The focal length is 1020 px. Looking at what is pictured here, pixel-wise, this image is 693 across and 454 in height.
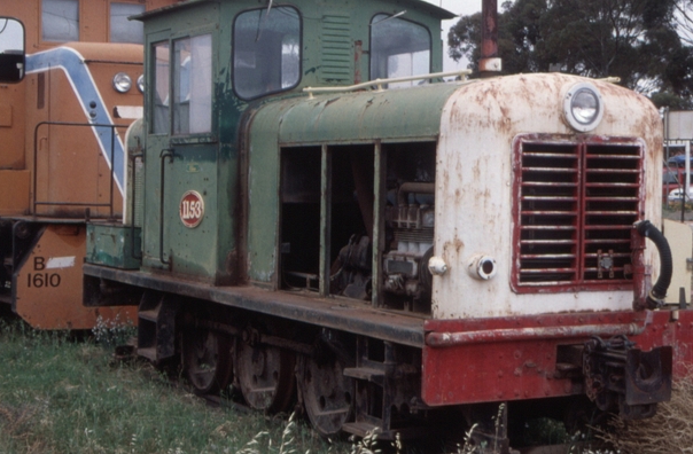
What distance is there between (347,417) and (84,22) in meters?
6.85

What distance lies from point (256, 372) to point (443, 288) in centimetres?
256

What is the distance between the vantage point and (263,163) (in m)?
7.15

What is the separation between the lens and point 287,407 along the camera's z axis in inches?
287

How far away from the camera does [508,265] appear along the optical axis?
5424mm

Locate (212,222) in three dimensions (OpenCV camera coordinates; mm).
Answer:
(-969, -30, 7431)

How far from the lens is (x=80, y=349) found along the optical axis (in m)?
9.46

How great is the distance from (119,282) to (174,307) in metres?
1.07

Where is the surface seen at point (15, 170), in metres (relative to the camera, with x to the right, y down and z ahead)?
(-3.65, -0.63, 11.36)

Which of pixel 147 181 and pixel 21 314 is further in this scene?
pixel 21 314

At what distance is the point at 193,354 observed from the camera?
8393 mm

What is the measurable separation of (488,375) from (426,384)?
14.4 inches

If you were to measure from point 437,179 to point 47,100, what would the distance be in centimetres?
681

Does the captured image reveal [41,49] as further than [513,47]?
No

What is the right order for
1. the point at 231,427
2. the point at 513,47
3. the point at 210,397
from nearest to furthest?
the point at 231,427
the point at 210,397
the point at 513,47

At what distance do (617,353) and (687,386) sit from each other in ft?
2.18

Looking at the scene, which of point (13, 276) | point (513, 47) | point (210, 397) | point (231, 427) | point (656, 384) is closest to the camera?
point (656, 384)

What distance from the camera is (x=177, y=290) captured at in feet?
25.1

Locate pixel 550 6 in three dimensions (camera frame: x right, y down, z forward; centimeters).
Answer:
(742, -805, 3660)

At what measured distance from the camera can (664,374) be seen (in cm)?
525

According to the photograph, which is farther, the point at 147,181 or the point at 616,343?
the point at 147,181

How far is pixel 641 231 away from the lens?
18.2 feet

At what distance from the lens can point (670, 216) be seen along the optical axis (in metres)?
21.3
